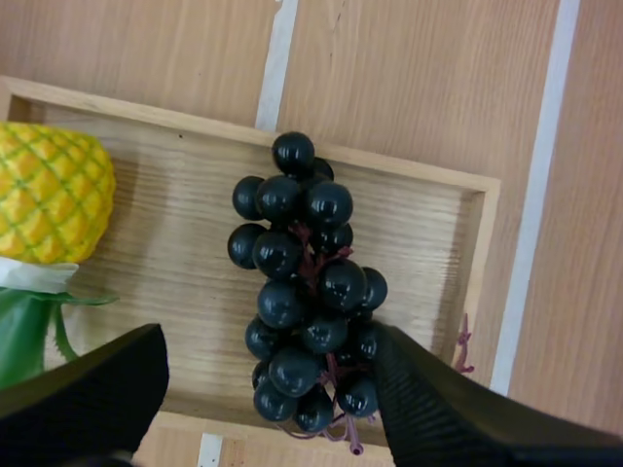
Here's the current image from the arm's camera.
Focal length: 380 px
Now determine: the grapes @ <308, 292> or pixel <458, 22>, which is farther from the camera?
Pixel <458, 22> is farther.
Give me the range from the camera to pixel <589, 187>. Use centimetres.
Estimated at 22.5 cm.
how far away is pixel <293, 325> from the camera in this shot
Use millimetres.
I'd say 160 mm.
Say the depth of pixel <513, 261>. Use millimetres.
Around 225 mm.
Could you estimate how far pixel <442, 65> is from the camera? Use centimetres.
Estimated at 21.8 cm.
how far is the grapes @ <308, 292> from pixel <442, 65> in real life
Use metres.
It's about 0.156 m.
